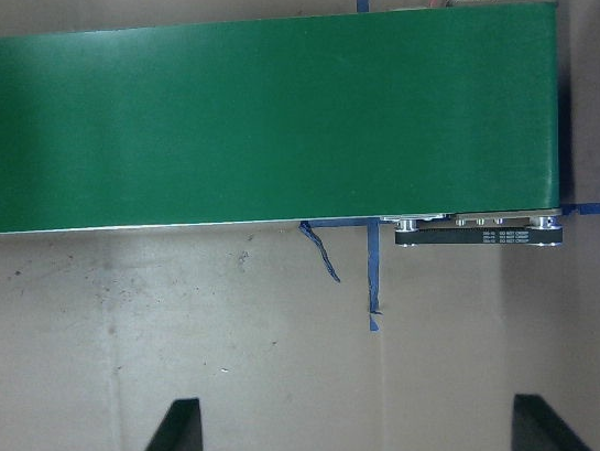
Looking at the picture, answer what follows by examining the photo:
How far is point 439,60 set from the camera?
14.82 inches

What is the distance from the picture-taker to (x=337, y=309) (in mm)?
470

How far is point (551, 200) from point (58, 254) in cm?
42.8

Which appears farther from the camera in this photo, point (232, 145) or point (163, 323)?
point (163, 323)

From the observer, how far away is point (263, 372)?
48.0 cm

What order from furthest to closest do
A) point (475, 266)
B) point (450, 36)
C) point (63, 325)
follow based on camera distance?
point (63, 325) > point (475, 266) > point (450, 36)

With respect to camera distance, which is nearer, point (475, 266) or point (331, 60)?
point (331, 60)

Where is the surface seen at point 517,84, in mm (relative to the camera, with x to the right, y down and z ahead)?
(162, -105, 375)

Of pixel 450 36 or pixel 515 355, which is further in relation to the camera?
pixel 515 355

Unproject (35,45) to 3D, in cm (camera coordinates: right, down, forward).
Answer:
(-20.1, -13.7, 39.5)

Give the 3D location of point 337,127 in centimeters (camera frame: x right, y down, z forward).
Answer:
(2.8, -7.4, 38.6)

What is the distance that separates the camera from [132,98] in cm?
39.5

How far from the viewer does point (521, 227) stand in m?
0.38

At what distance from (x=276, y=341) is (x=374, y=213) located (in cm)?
16.6

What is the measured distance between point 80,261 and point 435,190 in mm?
327

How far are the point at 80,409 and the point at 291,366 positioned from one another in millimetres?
207

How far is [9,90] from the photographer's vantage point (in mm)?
401

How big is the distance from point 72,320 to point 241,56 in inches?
11.57

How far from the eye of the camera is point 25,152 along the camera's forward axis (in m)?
0.40

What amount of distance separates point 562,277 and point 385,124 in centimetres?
22.1

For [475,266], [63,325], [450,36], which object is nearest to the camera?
[450,36]

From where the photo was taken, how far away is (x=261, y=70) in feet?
1.27

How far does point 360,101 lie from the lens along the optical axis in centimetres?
38.3
